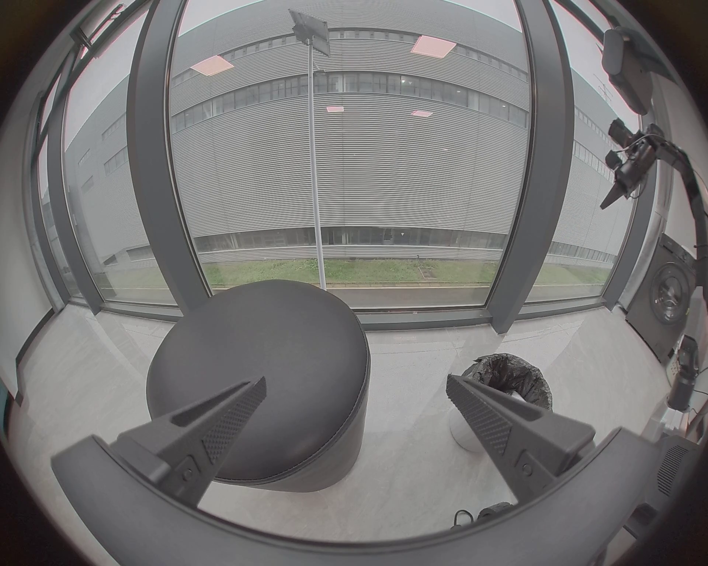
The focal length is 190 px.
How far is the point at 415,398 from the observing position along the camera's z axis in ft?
1.85

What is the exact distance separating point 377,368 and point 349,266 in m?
0.41

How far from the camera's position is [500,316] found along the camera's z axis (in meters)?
0.77

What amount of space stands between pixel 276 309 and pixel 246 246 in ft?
1.92

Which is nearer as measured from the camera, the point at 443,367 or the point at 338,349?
the point at 338,349

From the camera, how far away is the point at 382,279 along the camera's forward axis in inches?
31.76

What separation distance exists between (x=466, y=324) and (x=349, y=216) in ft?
2.38

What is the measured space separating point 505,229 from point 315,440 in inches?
37.19

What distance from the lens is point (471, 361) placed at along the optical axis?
0.69m

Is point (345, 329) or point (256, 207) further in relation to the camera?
point (256, 207)

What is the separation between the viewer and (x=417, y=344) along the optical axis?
0.76 m

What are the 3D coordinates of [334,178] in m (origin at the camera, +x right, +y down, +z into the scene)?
(-0.070, -0.355, 0.592)

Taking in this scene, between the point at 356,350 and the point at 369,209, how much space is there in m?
0.56

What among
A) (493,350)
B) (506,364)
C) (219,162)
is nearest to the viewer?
(506,364)

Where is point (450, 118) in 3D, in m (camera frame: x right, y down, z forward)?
(0.317, -0.553, 0.471)

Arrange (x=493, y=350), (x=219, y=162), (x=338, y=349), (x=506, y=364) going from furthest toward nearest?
(x=493, y=350) > (x=219, y=162) > (x=506, y=364) > (x=338, y=349)

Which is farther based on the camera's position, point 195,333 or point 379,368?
point 379,368

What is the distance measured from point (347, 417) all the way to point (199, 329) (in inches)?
9.25

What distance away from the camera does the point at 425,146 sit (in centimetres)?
53.1

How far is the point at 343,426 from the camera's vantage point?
14.9cm

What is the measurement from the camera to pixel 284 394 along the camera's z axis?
0.17m

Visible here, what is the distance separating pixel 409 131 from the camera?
507mm

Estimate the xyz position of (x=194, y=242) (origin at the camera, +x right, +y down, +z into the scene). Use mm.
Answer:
(-698, -182, 676)
